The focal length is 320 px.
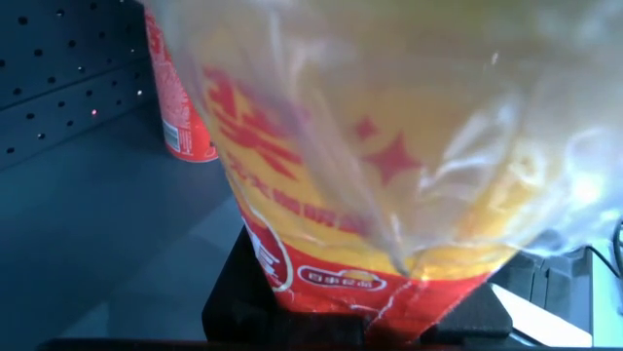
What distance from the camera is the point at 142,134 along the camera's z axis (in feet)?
1.107

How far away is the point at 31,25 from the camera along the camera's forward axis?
9.02 inches

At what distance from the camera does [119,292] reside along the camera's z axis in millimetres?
241

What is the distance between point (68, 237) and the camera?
256mm

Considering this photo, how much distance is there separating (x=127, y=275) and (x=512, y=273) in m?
0.443

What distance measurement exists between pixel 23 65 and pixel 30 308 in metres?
0.176

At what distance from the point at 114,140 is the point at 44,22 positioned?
117 millimetres

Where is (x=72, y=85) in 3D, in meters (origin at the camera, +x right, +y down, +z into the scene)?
(-0.207, -0.084, 0.277)

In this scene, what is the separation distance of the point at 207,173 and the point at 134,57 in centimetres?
13.0

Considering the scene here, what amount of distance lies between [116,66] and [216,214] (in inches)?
6.55

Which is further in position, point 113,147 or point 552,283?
point 552,283

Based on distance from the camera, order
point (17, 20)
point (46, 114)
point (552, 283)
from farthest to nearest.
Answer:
point (552, 283) → point (46, 114) → point (17, 20)

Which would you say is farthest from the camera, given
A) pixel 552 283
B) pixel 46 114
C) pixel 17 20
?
pixel 552 283

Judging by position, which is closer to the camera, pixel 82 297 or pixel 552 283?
pixel 82 297

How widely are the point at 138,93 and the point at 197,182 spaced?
120mm

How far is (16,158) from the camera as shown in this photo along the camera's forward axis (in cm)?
27.6

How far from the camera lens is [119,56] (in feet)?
0.970

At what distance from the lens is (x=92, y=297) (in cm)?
23.5

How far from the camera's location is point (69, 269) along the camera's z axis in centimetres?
24.2

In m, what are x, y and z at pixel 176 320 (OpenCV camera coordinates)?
(-0.101, 0.103, 0.241)

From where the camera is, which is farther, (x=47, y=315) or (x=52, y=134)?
(x=52, y=134)

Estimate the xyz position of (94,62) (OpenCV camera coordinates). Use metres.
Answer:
(-0.190, -0.105, 0.281)

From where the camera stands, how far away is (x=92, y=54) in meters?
0.275
